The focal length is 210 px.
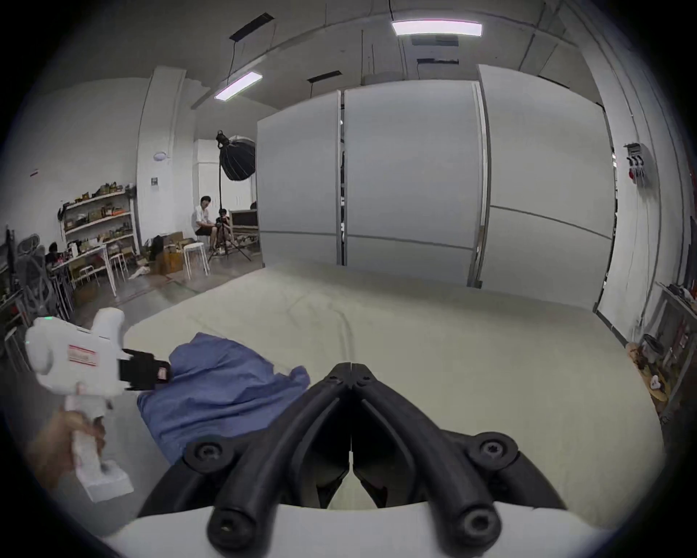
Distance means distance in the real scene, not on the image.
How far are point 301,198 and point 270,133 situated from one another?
78.6 centimetres

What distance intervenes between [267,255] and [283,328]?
1599mm

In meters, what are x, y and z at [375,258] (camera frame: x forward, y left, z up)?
(1.543, -0.208, 0.161)

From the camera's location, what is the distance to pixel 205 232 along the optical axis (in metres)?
3.498

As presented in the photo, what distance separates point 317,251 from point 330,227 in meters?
0.241

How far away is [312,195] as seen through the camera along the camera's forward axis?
5.237 ft

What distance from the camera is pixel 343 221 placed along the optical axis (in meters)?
1.565

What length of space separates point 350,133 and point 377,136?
0.728 feet

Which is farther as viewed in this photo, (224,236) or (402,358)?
(224,236)

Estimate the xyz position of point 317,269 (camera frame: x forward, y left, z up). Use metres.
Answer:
(1.177, 0.175, 0.056)

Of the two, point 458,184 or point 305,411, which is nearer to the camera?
point 305,411

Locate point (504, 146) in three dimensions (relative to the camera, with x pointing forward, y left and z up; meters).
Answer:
(0.876, -0.992, 0.842)

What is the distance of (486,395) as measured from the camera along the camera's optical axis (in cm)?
35.4

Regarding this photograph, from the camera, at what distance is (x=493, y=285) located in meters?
1.191

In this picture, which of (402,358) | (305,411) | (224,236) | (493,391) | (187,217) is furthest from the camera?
(187,217)

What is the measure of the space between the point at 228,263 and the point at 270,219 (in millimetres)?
1718

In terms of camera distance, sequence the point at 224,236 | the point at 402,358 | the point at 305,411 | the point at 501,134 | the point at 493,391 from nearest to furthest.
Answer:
the point at 305,411, the point at 493,391, the point at 402,358, the point at 501,134, the point at 224,236

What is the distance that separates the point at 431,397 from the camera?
1.239 ft

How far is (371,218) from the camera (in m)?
1.461

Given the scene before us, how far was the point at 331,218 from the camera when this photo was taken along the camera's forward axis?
1590 millimetres

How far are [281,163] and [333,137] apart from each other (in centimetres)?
55.8

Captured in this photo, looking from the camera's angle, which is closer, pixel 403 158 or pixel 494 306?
pixel 494 306

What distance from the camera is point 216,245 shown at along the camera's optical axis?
3710 mm
